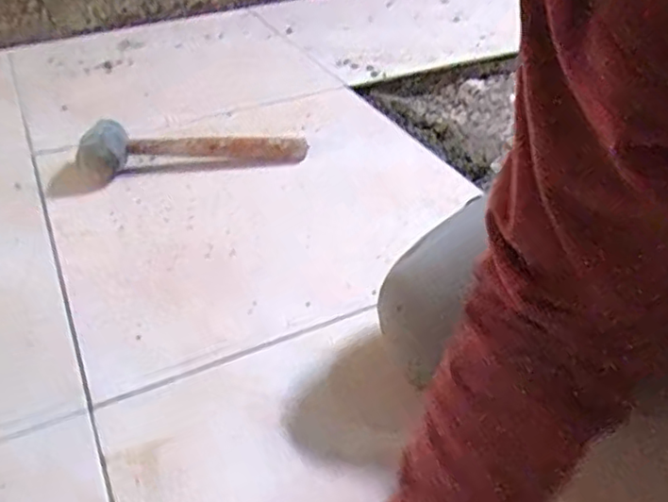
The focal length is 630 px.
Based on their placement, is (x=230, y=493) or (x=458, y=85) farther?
(x=458, y=85)

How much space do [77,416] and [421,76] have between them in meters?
0.874

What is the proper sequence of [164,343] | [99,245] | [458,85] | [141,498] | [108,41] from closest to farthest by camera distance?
[141,498] → [164,343] → [99,245] → [458,85] → [108,41]

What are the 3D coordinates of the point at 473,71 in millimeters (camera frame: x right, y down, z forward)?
(267, -345, 1210)

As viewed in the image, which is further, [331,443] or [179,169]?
[179,169]

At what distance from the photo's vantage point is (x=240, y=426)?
521 millimetres

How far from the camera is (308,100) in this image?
3.431 feet

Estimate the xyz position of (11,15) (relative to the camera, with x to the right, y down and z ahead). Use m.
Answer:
(-0.706, -0.516, 1.383)

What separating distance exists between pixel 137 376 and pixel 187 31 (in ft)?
3.298

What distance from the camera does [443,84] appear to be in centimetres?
117.3

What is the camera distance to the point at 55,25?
1526mm

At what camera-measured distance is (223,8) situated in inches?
58.13

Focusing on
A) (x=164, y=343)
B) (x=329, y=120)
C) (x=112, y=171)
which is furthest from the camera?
(x=329, y=120)

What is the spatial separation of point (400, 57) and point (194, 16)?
0.505 meters

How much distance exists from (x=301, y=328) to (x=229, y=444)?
0.140m

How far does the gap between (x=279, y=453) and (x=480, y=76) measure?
0.918 m

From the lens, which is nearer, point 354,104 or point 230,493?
point 230,493

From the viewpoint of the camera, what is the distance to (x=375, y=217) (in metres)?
0.766

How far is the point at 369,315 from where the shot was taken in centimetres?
61.9

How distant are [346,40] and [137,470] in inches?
40.11

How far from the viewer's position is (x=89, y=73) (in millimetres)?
1207

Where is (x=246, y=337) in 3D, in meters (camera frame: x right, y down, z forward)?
(-0.082, 0.082, 0.596)

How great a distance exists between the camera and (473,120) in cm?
107.3
